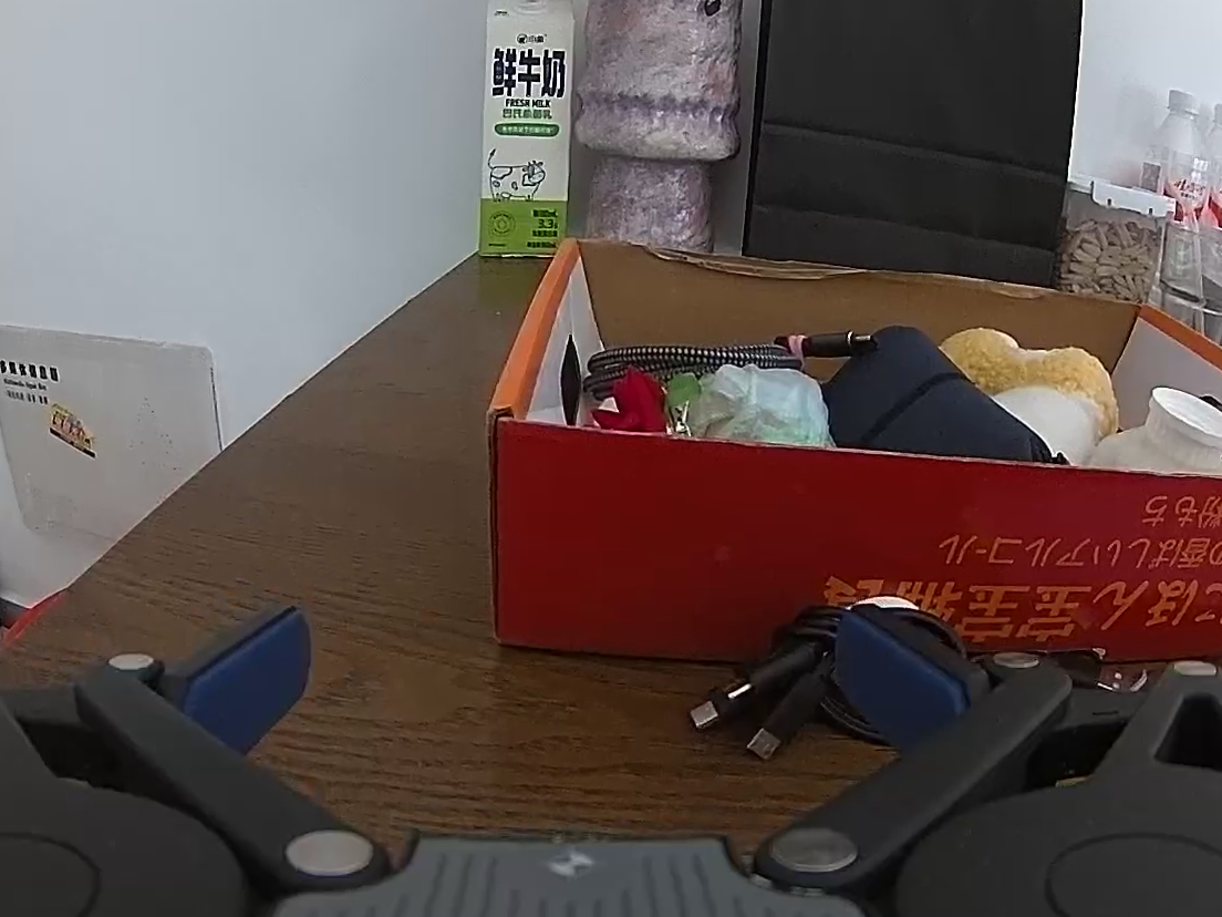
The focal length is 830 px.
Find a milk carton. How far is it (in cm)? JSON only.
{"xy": [528, 93], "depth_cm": 63.2}
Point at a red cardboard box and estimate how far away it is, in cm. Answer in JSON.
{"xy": [627, 544], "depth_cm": 20.6}
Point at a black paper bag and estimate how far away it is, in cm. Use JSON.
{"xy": [915, 33], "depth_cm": 55.0}
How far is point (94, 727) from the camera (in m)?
0.08
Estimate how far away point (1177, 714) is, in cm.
7.4
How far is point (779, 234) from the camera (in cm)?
61.8
